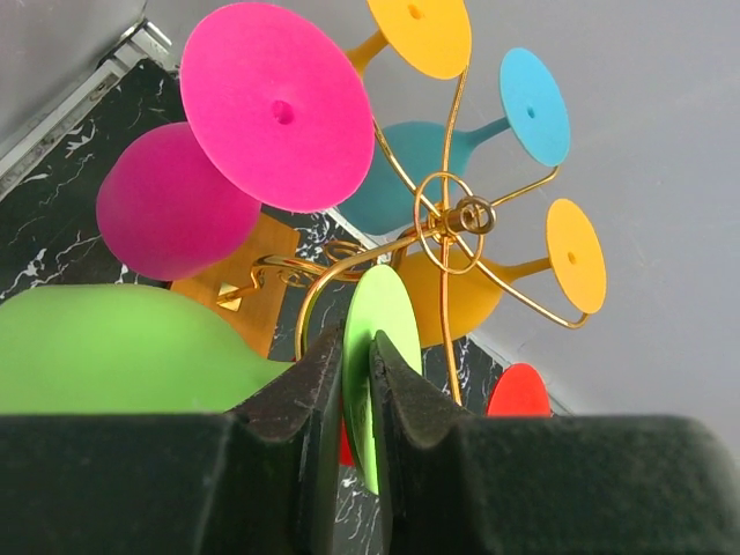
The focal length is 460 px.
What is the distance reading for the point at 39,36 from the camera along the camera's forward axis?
335 millimetres

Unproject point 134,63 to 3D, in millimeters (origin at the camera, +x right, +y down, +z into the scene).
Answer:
(-240, -230, 473)

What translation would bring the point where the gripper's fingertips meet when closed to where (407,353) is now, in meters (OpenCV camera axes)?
(0.019, 0.009, 0.023)

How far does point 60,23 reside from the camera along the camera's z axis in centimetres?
35.3

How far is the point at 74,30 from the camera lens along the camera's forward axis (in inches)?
15.13

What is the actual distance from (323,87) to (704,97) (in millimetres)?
367

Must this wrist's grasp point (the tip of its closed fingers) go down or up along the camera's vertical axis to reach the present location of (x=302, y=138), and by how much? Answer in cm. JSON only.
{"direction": "up", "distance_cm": 7.1}

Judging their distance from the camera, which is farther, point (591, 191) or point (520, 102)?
point (591, 191)

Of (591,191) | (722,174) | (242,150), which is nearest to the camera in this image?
(242,150)

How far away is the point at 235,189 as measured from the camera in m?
0.216

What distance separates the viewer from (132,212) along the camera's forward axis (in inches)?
8.91

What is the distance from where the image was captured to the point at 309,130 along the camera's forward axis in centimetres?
16.7

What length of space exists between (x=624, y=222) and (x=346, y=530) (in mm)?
480

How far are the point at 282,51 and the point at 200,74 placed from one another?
35mm

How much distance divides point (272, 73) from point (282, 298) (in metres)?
0.390

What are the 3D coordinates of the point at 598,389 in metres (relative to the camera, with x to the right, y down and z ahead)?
(0.434, 0.199, 0.826)

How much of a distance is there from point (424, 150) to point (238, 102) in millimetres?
199

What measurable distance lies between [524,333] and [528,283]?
13.7 centimetres

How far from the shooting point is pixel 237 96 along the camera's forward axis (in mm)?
152

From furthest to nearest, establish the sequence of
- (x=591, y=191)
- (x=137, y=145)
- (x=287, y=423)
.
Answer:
(x=591, y=191) > (x=137, y=145) > (x=287, y=423)

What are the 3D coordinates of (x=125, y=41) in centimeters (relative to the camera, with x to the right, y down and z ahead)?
(-25.2, -25.6, 47.8)

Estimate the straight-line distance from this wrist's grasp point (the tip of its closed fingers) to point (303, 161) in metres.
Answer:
0.066

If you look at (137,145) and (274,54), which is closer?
(274,54)

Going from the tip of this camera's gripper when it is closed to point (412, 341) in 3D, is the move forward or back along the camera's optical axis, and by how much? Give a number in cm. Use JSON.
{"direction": "forward", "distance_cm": 2.9}

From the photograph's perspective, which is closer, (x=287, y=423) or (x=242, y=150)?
(x=287, y=423)

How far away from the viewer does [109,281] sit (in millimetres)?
420

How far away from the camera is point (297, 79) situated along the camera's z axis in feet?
0.547
